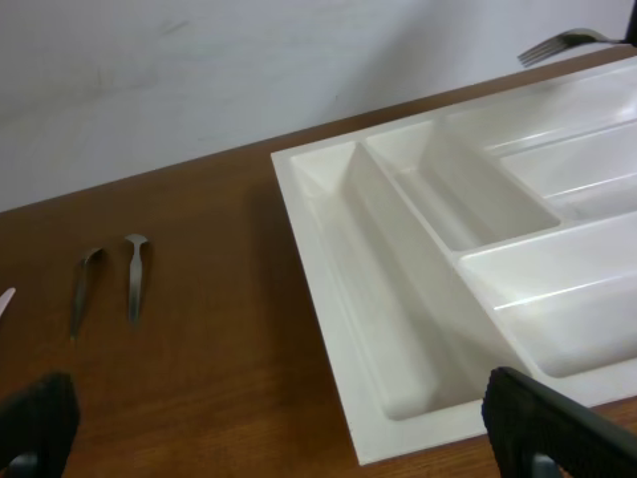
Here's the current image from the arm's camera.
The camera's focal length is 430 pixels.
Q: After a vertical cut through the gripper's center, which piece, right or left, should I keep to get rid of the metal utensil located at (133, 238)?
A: right
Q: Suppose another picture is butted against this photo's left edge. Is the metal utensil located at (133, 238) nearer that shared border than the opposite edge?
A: yes
